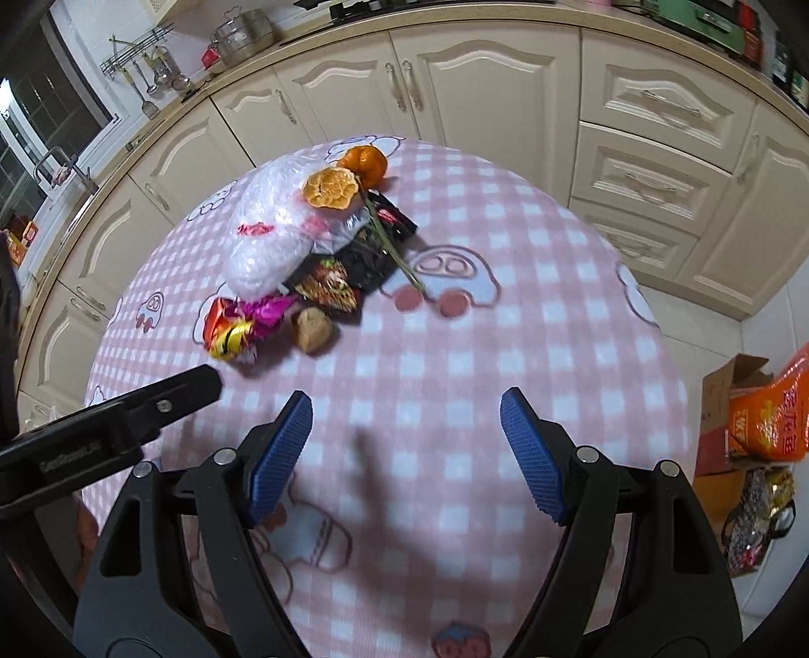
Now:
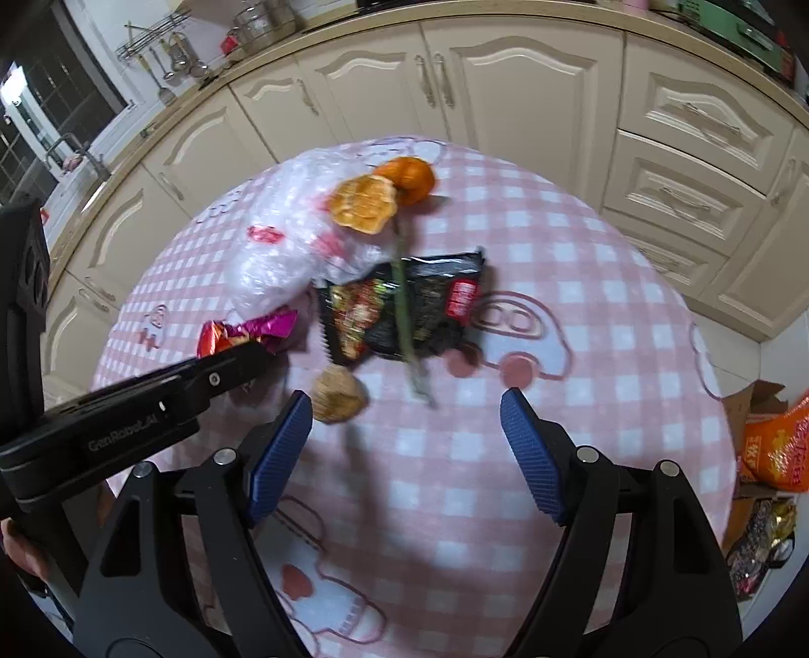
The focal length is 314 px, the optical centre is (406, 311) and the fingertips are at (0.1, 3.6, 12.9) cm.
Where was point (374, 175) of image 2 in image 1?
[336, 167]
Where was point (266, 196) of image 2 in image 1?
[251, 192]
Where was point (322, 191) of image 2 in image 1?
[299, 186]
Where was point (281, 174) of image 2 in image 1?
[262, 174]
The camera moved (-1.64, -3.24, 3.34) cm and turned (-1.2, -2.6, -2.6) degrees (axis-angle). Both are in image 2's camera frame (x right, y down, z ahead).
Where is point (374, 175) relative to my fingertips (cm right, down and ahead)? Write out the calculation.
In image 1: (336, 167)
Lens distortion: too large to triangulate
Estimated depth ~ 16.2 cm
Right of the camera ~ -1.8 cm
Down from the camera ~ -7.5 cm
Offset = (right, down, depth) - fingertips = (-1.8, -7.5, 16.2) - (0.1, 3.6, 12.9) = (-1.9, -11.1, 3.3) cm
Between the fingers? no
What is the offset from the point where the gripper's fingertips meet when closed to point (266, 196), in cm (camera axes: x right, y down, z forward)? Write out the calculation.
In image 1: (251, 192)
Lens distortion: too large to triangulate
Estimated depth ~ 16.9 cm
Right of the camera ~ -8.6 cm
Down from the camera ~ -7.0 cm
Offset = (right, down, depth) - fingertips = (-8.6, -7.0, 16.9) - (0.1, 3.6, 12.9) = (-8.7, -10.6, 4.0) cm
Between the fingers? no
